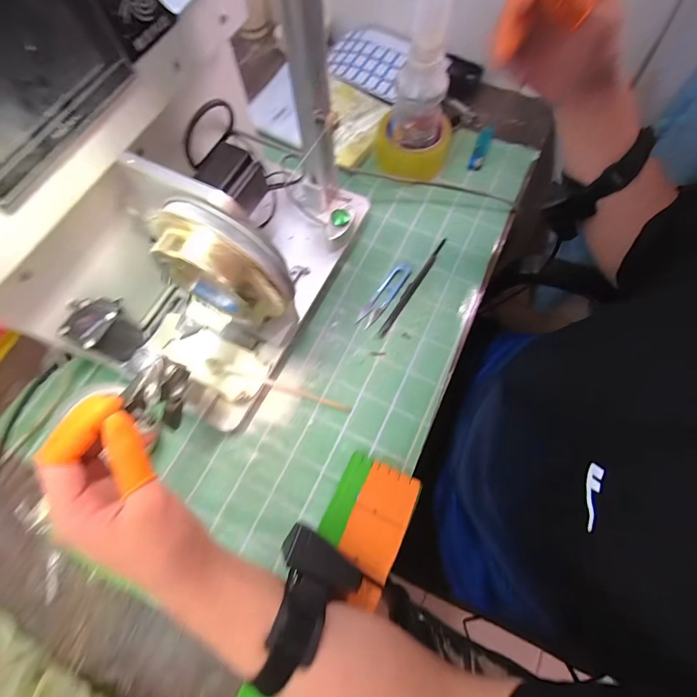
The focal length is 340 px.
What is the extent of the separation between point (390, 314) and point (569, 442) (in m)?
0.238

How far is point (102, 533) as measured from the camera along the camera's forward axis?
8.46 inches

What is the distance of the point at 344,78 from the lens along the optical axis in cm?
53.1

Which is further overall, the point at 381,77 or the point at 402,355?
the point at 381,77

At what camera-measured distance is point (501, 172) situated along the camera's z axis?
1.593 feet

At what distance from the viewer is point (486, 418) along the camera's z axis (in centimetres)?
39.3

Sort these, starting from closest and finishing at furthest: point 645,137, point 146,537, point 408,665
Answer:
point 146,537, point 408,665, point 645,137

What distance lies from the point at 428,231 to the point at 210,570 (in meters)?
0.444

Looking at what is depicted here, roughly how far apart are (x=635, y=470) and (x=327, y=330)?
0.343 metres

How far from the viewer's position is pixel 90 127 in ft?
0.804

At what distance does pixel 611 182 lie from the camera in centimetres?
35.3

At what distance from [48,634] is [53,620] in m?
0.011

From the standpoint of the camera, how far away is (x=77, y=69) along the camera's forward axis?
0.221m

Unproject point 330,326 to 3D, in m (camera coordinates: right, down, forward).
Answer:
(-0.023, -0.027, 0.425)

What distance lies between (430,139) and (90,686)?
685mm

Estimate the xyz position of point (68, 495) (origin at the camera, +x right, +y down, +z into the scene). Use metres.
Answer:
(-0.182, 0.096, 0.222)

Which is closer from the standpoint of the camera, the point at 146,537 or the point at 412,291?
the point at 146,537

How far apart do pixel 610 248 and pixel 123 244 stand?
533mm

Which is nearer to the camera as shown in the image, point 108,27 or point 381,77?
point 108,27

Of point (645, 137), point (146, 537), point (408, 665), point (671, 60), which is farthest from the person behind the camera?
point (671, 60)

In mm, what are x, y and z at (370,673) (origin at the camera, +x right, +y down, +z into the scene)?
(15, 230, 241)

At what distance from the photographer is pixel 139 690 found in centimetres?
30.7

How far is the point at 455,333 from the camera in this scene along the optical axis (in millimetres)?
419
